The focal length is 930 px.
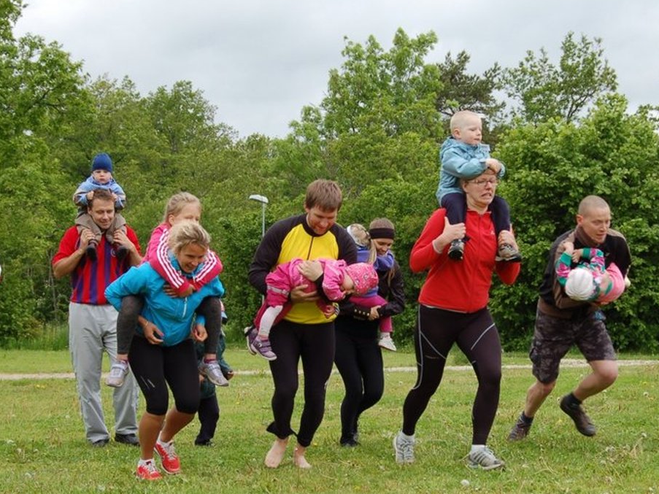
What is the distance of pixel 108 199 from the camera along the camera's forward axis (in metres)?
8.31

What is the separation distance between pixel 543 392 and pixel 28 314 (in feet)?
96.9

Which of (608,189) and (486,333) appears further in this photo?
(608,189)

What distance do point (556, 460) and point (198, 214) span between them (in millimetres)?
3382

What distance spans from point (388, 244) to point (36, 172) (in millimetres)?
28704

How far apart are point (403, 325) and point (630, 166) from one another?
28.8 ft

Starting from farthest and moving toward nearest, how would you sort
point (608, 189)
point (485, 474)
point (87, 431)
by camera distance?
point (608, 189) > point (87, 431) > point (485, 474)

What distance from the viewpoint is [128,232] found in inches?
349

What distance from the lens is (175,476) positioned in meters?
6.72

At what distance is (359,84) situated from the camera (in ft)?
171

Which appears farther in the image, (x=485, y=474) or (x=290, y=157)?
(x=290, y=157)

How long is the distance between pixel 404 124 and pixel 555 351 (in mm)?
40912

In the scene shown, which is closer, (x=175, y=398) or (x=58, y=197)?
(x=175, y=398)

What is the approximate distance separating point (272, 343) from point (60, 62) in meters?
31.8

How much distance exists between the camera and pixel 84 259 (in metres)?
8.37

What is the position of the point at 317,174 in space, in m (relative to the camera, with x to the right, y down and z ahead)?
(-0.61, -3.79, 49.08)

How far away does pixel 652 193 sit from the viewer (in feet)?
83.3

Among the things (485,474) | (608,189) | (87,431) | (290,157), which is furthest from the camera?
(290,157)

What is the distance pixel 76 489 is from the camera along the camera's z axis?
6.12 m

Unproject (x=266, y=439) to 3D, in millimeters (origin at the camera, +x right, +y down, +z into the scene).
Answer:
(-586, 1802, 8769)

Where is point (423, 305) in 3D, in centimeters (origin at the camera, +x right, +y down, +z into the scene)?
(72, 44, 710)

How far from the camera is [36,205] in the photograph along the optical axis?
117ft

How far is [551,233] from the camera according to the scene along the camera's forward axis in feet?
85.3
